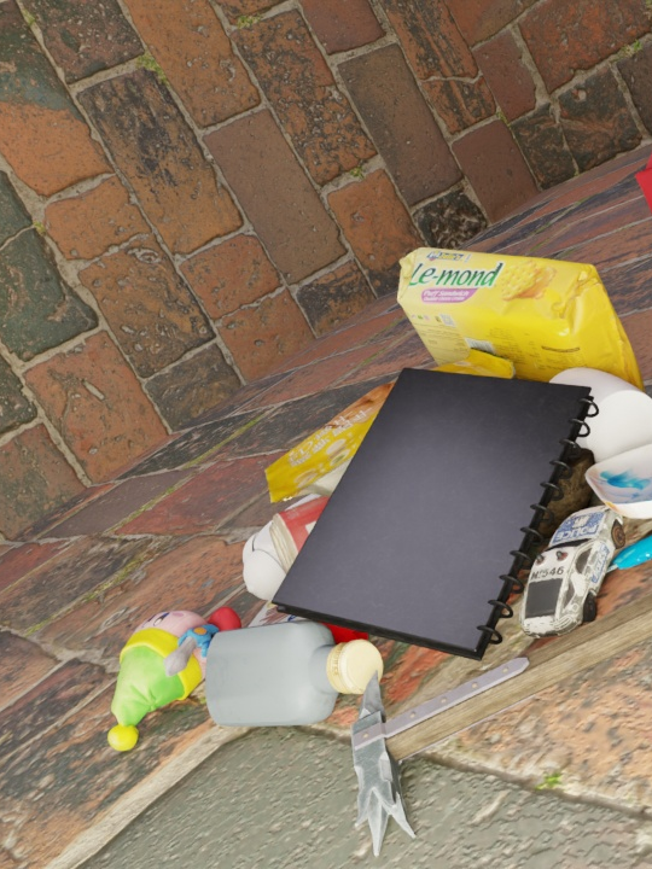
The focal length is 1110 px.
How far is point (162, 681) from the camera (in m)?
0.901
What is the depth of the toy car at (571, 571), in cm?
72.3
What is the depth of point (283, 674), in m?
0.759
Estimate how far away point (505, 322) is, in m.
1.003
